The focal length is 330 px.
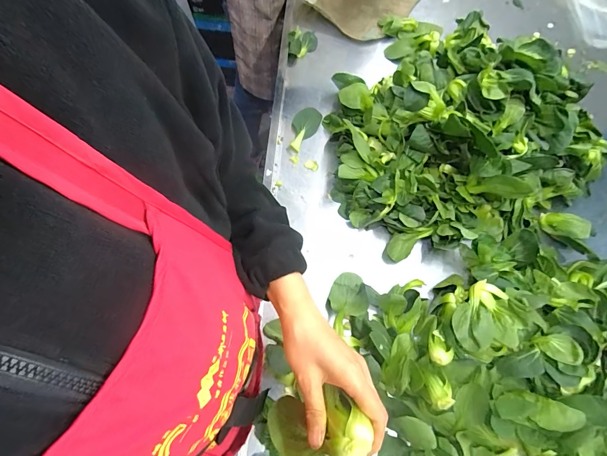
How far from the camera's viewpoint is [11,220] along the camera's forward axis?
5.41 inches

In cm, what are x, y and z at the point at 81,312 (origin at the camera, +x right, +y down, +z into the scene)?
(-10.6, 4.0, 15.6)

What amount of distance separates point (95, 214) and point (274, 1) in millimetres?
856

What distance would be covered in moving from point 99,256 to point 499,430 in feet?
1.63

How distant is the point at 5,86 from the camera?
14.2 centimetres

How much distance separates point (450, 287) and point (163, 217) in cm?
49.8

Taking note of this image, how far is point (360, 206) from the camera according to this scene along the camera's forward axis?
633 mm

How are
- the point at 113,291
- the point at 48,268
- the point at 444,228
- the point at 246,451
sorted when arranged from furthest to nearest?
the point at 444,228, the point at 246,451, the point at 113,291, the point at 48,268

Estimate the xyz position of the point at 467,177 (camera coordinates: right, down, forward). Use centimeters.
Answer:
(29.9, -9.1, 62.0)

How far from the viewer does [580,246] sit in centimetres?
63.5

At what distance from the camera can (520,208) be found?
595mm

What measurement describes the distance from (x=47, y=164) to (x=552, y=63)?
2.880 feet

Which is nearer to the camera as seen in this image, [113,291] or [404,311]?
[113,291]

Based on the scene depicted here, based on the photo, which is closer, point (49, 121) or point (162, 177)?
point (49, 121)

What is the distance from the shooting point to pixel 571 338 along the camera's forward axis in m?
0.46

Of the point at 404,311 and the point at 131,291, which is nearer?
the point at 131,291

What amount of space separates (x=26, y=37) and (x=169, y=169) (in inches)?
3.67

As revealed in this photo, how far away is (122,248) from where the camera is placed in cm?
17.2

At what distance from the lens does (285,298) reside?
1.156 ft

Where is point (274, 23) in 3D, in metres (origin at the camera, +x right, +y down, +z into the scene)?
(-0.078, -0.537, 0.881)

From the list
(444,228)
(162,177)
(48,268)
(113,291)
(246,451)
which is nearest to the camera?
(48,268)

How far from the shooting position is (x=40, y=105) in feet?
0.50

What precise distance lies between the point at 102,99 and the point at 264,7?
813 millimetres
